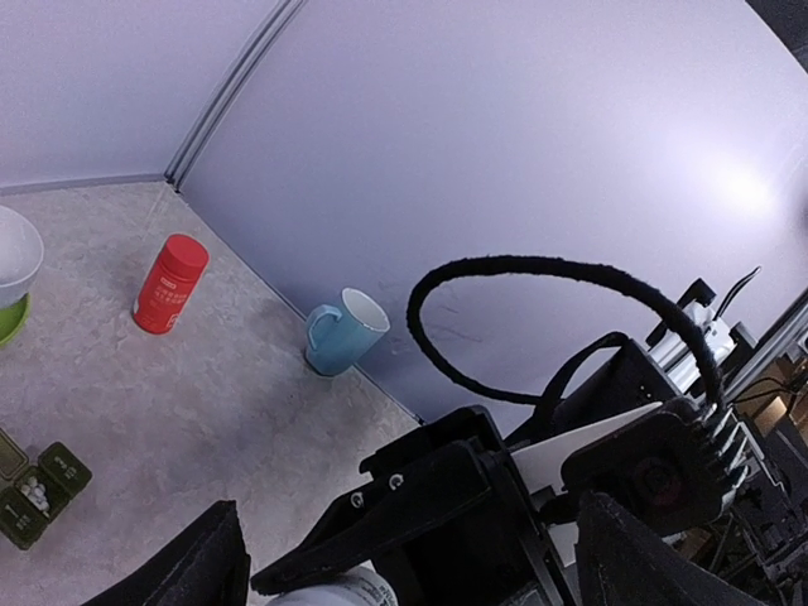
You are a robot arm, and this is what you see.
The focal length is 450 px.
[request] Based on this wrist cam shot, is the white ceramic bowl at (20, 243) left of where the TCP is now? Answer in JSON.
[reply] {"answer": true}
[request] find the forward offset of the white ceramic bowl from the fingertips along the tool axis
Give it in centimetres. Roughly is fine. Answer in JSON.
[reply] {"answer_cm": 25}
[request] Along the gripper's own up/down axis, how far is the white bottle from the gripper's pointing line in centimetres? Roughly is fine. Answer in JSON. Use signs: + is down.
[reply] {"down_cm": 2}
[request] Test item: indicate whether the white bottle is located left or right of the gripper. Answer in JSON.
[reply] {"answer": "left"}
